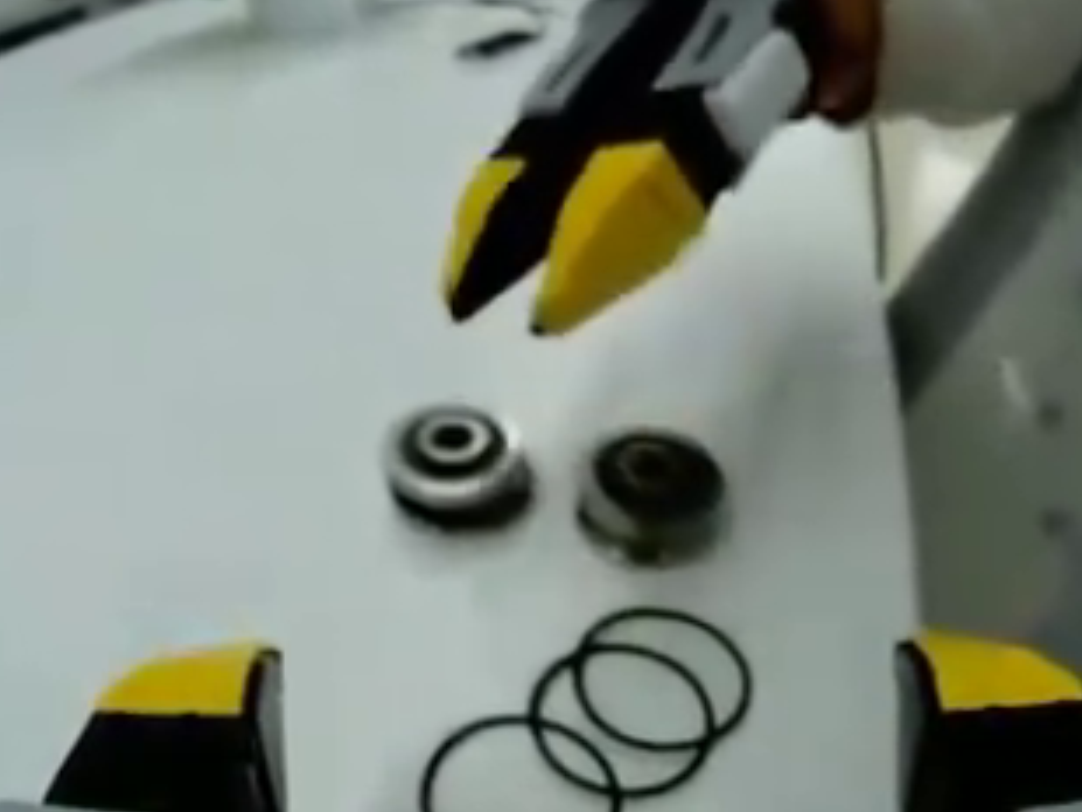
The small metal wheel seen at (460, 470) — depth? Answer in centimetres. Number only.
20.3
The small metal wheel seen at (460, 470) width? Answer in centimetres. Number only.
4.1
